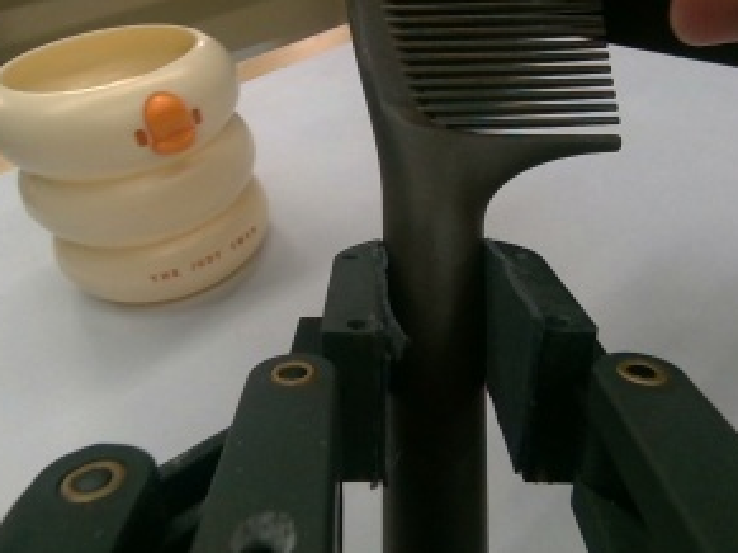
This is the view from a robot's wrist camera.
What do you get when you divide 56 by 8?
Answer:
7
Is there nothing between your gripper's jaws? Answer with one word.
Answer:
No
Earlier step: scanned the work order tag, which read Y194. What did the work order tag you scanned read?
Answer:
It read Y194.
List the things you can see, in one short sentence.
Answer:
I can see a black comb, a cream ringed container, my gripper jaws, a white surface and part of a finger.
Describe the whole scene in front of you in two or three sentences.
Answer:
My dark gripper jaws are on either side of the handle of a black comb, which is upright in the view with its teeth pointing right. Behind it to the left, a cream container shaped like three stacked rings, with an orange beak-like decoration, sits on a white surface. Part of a person's finger shows at the top right.
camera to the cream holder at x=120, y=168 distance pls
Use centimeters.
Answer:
20.8 centimetres
